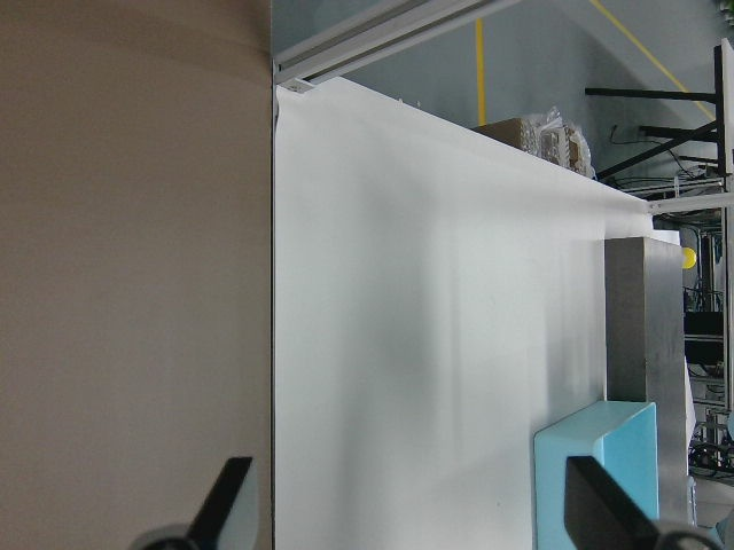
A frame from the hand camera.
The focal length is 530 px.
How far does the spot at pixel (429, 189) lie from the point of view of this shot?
0.644 m
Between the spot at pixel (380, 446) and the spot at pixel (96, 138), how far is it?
0.386 m
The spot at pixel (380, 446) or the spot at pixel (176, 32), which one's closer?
the spot at pixel (176, 32)
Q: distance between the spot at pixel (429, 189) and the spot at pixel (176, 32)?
0.331 m
